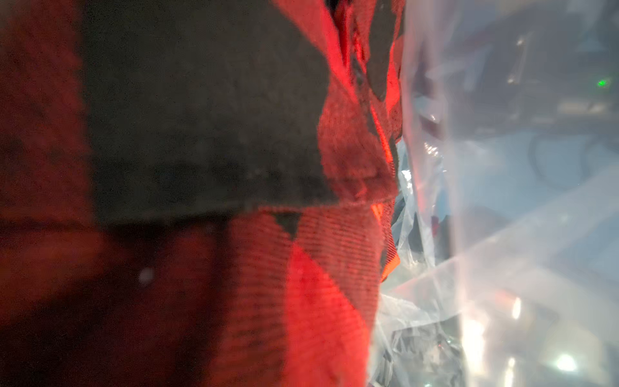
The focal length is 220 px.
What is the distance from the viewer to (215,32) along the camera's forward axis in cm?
5.3

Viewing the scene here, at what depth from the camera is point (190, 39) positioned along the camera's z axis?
2.04 inches

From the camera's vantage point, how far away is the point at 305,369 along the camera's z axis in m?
0.06
